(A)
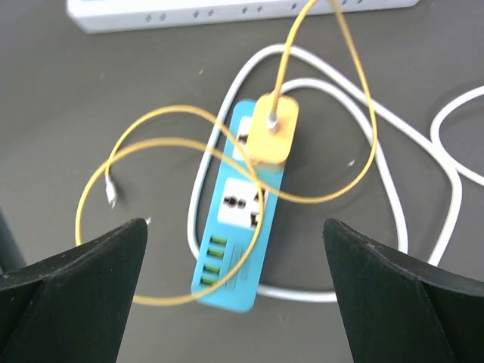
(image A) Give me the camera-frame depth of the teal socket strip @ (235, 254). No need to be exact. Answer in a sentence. The distance from the camera to the teal socket strip @ (235, 254) is 22 centimeters.
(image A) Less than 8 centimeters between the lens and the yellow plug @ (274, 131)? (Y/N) N
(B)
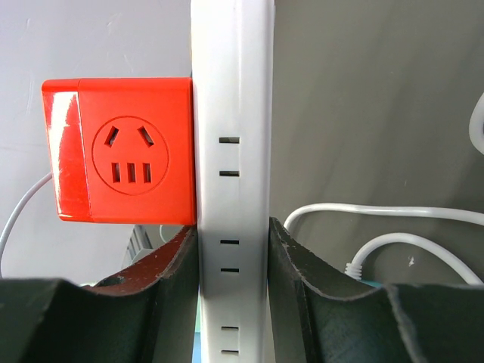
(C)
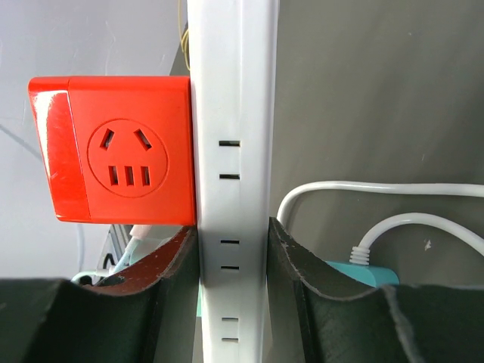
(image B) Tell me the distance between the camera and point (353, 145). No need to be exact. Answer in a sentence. From the look of it, point (353, 145) is 27 centimeters from the camera.
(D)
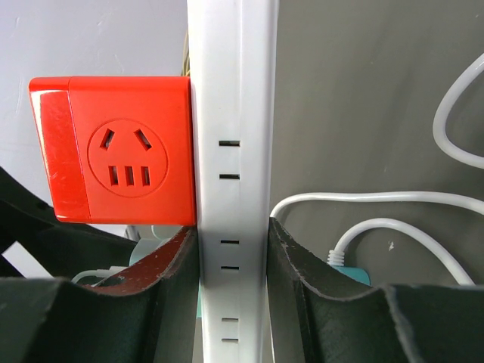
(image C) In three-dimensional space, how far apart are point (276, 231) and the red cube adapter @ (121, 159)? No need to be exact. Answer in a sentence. Going straight from point (276, 231) to the red cube adapter @ (121, 159) covers 7 centimeters.
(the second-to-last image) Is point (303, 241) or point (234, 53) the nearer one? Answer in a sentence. For point (303, 241) versus point (234, 53), closer to the camera is point (234, 53).
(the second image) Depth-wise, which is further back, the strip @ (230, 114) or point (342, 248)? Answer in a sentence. Comparing the strip @ (230, 114) with point (342, 248), the object at greater depth is point (342, 248).
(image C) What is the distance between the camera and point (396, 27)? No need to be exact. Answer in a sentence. The distance from the camera to point (396, 27) is 23 centimeters.
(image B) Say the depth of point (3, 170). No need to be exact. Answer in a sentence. Seen from the camera, point (3, 170) lies at a depth of 63 centimeters.
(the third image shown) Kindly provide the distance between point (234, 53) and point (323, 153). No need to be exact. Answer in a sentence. Point (234, 53) and point (323, 153) are 19 centimeters apart.
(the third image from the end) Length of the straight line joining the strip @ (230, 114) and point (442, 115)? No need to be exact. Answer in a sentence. Measured in 3D, the distance from the strip @ (230, 114) to point (442, 115) is 18 centimeters.
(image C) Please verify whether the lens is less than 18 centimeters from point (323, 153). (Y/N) N
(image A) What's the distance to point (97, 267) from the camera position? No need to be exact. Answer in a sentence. The distance between the lens and point (97, 267) is 10 centimeters.
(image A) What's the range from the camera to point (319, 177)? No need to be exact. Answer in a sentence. Point (319, 177) is at a depth of 26 centimeters.
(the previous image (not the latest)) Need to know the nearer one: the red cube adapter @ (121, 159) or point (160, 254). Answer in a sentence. The red cube adapter @ (121, 159) and point (160, 254) differ in depth, and the closer of them is point (160, 254).
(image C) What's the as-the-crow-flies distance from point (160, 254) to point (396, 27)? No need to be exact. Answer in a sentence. The distance from point (160, 254) to point (396, 27) is 25 centimeters.
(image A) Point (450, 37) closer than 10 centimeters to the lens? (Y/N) N
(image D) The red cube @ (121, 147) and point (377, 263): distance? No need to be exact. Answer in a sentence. The actual distance between the red cube @ (121, 147) and point (377, 263) is close to 20 centimeters.
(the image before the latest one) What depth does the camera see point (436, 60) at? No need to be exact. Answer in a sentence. The z-distance from the camera to point (436, 60) is 20 centimeters.
